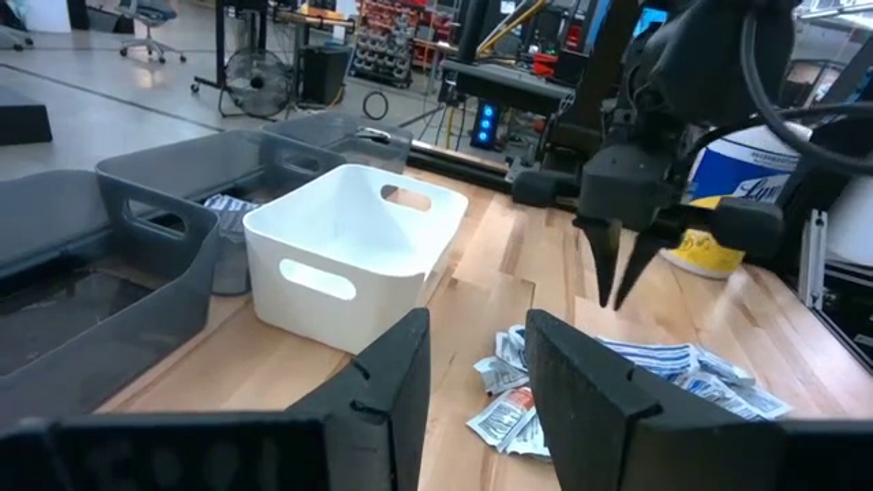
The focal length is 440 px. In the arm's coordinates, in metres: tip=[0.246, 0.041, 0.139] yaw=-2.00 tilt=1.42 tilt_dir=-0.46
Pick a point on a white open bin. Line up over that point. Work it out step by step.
White open bin: at (353, 246)
Where the gripper would land: below the image
Gap right in the image: about -0.070 m
Gap up in the image: about 0.317 m
Image right, in the arm's axes = (cos(yaw), sin(yaw)) = (cos(-2.00), sin(-2.00)) = (-0.416, -0.909)
Image up, in the arm's axes = (-sin(yaw), cos(yaw)) = (0.909, -0.416)
Move = gap right * image right + gap up * image up = -0.070 * (-0.416, -0.909) + 0.317 * (0.909, -0.416) = (0.317, -0.068) m
Target = tip + move = (0.246, 0.041) + (0.317, -0.068) = (0.563, -0.027) m
Length of the move = sqrt(0.317^2 + (-0.068)^2) = 0.324 m
Lined up before the move (within 0.02 m)? 0.324 >= 0.02, so no
